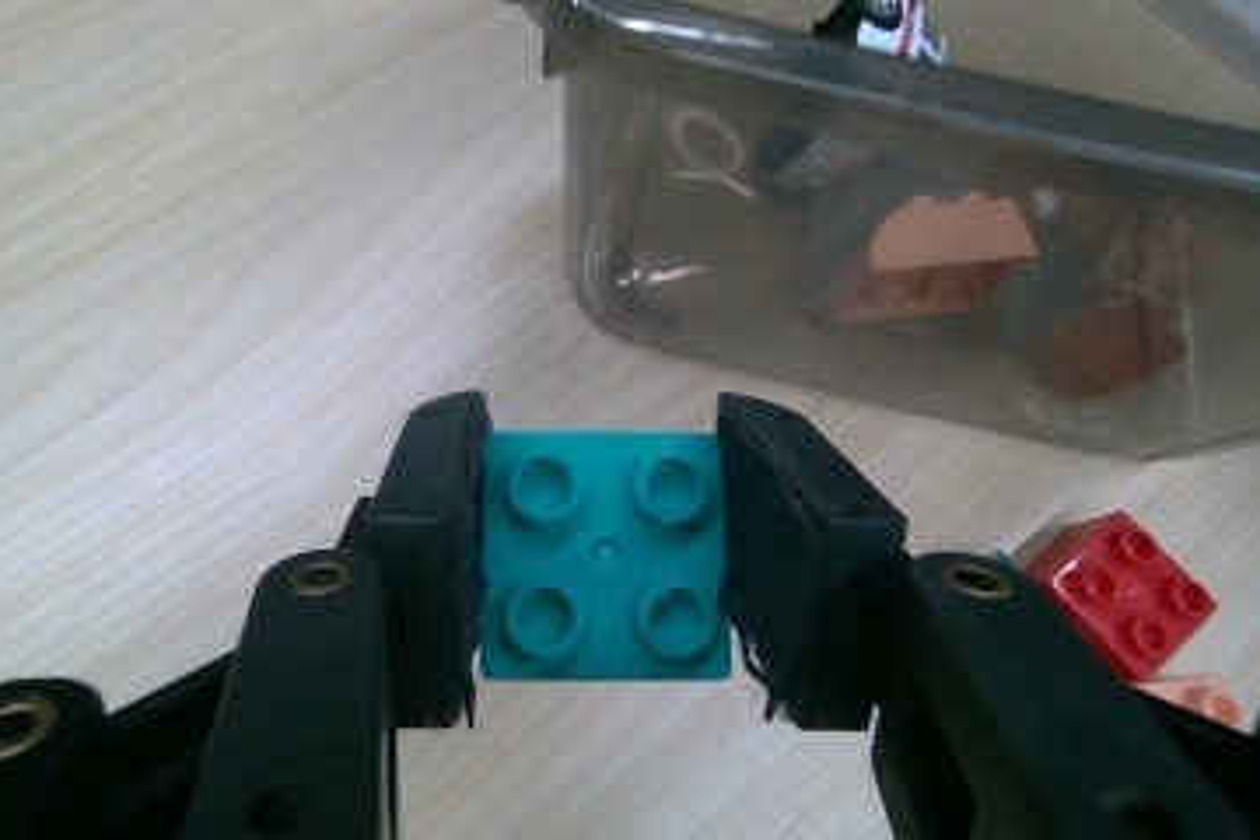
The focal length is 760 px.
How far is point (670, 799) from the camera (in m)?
0.190
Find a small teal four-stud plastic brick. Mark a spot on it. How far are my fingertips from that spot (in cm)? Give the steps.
Where the fingertips would meet: at (599, 471), depth ≈ 11.4 cm
Small teal four-stud plastic brick: at (603, 537), depth ≈ 10.3 cm
Ahead = object depth - fingertip depth = 10.3 - 11.4 = -1.1 cm
Right of the fingertips ≈ 0.0 cm
Down from the fingertips ≈ 0.8 cm
Straight-line distance = √(ahead² + right² + down²) = √((-1.1)² + 0.0² + 0.8²) = 1.4 cm
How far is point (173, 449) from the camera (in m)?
0.216
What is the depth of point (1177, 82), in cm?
27.9
